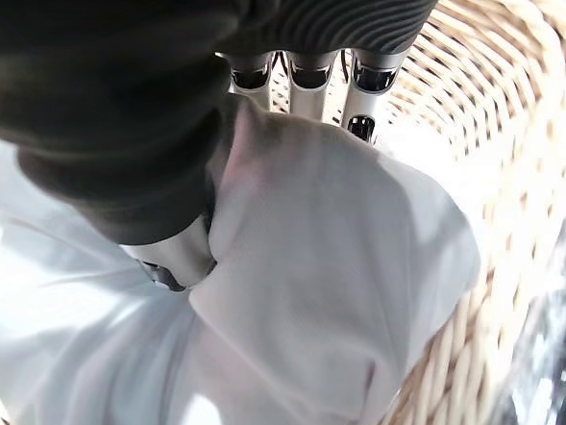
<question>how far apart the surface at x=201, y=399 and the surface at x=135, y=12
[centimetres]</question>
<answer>9.8 cm</answer>
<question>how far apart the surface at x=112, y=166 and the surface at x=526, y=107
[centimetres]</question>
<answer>19.4 cm</answer>
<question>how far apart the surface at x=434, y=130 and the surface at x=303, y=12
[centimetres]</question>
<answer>15.4 cm</answer>
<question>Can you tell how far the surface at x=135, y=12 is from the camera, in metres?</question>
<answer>0.041 m</answer>
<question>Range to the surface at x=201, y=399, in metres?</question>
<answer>0.090 m</answer>
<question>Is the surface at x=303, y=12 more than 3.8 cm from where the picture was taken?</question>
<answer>yes</answer>
